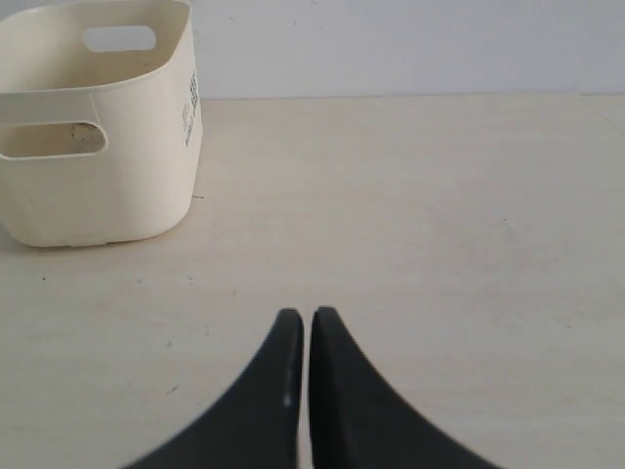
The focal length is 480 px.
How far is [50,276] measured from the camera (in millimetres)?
377

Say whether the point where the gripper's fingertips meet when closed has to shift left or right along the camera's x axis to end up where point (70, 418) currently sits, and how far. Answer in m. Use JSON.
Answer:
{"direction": "left", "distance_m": 0.138}

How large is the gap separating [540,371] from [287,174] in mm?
287

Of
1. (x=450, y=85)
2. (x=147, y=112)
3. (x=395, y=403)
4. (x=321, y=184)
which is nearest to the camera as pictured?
(x=395, y=403)

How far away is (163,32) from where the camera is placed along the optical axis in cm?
51.7

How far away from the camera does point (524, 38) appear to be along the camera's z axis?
23.43 inches

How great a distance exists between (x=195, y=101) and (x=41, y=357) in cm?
27.3

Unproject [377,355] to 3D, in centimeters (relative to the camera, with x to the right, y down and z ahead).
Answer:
(4.2, 9.0, 30.7)

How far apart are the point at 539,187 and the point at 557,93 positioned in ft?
0.777

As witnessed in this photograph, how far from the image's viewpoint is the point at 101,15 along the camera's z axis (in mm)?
513

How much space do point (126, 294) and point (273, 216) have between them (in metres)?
0.139

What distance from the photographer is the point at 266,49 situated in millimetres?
611

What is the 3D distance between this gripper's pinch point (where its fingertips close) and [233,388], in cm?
4.2

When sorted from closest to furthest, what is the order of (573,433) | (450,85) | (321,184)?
1. (573,433)
2. (321,184)
3. (450,85)

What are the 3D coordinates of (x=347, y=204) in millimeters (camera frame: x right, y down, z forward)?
(33, -9, 442)

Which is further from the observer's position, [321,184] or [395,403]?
[321,184]

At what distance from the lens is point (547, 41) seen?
0.596 meters

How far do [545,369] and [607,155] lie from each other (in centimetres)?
29.8

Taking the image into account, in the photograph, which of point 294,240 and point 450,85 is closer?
point 294,240

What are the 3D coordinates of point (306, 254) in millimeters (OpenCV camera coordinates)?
(-4, 33, 388)

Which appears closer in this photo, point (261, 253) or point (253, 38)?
point (261, 253)

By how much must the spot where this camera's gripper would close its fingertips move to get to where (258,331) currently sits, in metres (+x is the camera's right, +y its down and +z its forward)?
(-0.036, 0.048, 0.206)

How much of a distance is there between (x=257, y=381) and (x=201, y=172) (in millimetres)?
434

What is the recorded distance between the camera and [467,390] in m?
0.286

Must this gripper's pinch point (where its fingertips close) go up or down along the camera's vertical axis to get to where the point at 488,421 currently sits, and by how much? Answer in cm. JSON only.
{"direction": "down", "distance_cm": 8.3}

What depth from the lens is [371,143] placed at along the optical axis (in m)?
0.535

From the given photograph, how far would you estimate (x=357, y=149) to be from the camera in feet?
1.719
